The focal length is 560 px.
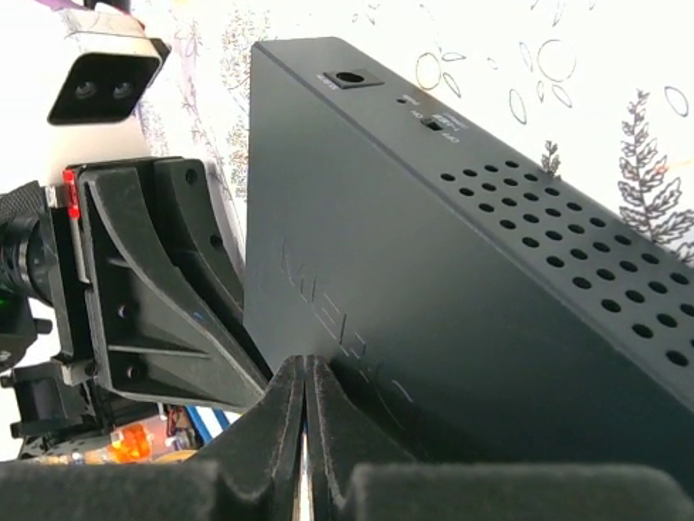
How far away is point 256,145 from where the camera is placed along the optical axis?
0.151m

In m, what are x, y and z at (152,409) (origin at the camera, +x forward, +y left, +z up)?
(0.537, 0.194, -0.148)

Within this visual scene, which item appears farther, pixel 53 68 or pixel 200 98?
pixel 200 98

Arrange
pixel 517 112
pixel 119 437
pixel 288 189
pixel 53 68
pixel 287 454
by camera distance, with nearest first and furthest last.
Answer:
pixel 287 454 → pixel 517 112 → pixel 288 189 → pixel 53 68 → pixel 119 437

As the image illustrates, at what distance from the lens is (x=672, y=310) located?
7.6cm

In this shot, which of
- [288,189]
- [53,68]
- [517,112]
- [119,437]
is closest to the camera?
[517,112]

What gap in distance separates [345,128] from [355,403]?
0.064 meters

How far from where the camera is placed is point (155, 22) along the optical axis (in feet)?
0.980

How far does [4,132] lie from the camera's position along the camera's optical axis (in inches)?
24.64

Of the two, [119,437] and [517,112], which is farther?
[119,437]

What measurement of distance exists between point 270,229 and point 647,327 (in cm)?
10.3

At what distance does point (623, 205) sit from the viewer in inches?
3.64

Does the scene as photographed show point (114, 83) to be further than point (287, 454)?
Yes

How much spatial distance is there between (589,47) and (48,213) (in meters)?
0.211

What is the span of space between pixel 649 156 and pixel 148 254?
18.7cm

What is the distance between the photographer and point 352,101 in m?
0.117

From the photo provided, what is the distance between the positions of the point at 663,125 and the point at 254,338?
0.461ft

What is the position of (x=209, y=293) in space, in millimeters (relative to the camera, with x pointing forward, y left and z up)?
(245, 61, -15)

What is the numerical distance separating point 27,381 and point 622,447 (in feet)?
1.692

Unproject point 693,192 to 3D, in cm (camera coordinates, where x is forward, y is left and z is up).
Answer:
(8.3, -4.9, 1.0)

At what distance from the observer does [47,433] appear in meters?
0.464

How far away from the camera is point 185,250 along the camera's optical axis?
0.248 m

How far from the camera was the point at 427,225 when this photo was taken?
0.096 metres
